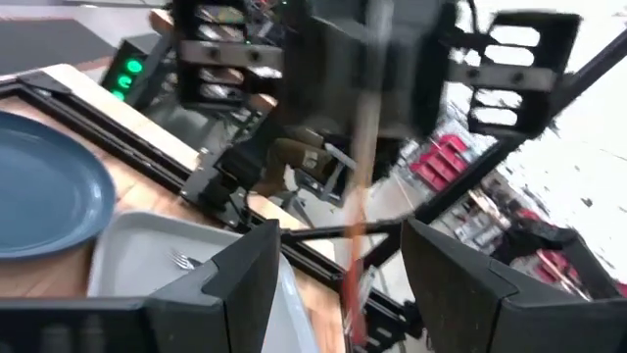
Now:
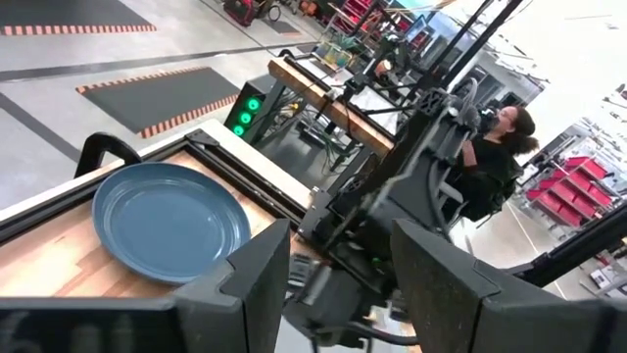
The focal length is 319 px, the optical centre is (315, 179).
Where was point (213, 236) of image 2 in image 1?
[65, 199]
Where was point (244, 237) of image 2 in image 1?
[107, 198]
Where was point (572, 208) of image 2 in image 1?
[443, 178]
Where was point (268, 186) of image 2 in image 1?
[144, 145]
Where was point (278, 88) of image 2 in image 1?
[162, 47]
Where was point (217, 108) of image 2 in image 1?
[87, 68]
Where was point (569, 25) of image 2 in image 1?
hidden
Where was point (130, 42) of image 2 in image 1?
out of view
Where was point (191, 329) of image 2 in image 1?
on the gripper
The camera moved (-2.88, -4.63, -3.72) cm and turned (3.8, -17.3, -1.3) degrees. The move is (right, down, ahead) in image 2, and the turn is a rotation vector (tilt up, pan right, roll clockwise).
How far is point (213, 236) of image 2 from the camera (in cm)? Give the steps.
Match in image 1: (65, 199)
Lens distortion: small
Without the rotation = (65, 199) rotated by (-3.8, 17.3, 1.3) degrees = (193, 212)
Disparity in y = 212 - 236 = -24 px
Pixels from centre = 212 - 179 = 33 px
Depth = (focal length * move down - pixels from centre * move ahead) / disparity = (319 * (-4.63) - 33 * (-3.72)) / (-24) = (-1476.97 - (-122.76)) / (-24) = -1354.21 / (-24) = 56.4 cm
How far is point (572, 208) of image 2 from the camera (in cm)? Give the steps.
Match in image 1: (443, 178)
Lens distortion: small
Without the rotation = (443, 178) rotated by (-3.8, 17.3, 1.3) degrees = (575, 206)
Disparity in x = 575 - 572 = 3 px, too small to triangulate
Estimated depth: about 476.3 cm
